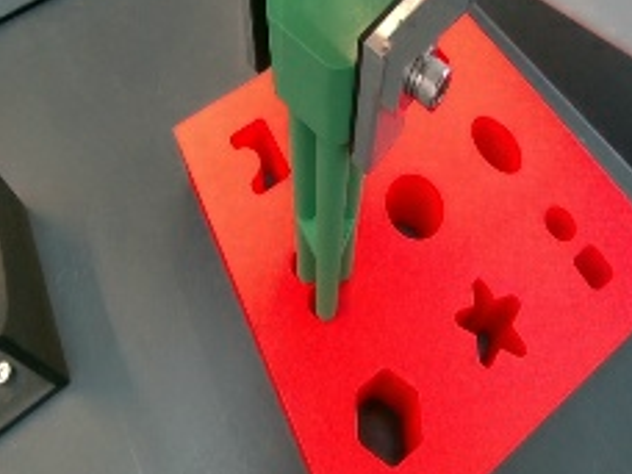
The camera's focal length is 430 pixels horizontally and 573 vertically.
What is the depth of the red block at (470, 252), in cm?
25.4
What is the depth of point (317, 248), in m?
0.189
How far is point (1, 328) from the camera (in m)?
0.218
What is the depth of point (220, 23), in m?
0.405
